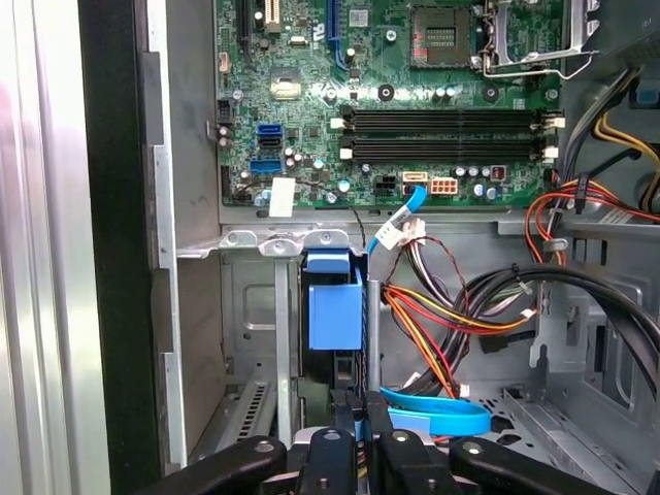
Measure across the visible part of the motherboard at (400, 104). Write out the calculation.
True span ≈ 23.9 cm
Edge pixels: (218, 104), (558, 104)
Apparent span = 558 - 218 = 340 px
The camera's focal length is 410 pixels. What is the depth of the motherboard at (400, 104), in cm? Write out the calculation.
Depth = focal length * true span / apparent span = 410 * 23.9 / 340 = 28.8 cm
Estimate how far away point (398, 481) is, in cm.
9.4
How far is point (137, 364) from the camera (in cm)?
14.6
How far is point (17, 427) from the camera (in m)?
0.33
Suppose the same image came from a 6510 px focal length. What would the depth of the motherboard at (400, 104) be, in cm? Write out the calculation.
Depth = focal length * true span / apparent span = 6510 * 23.9 / 340 = 457.6 cm
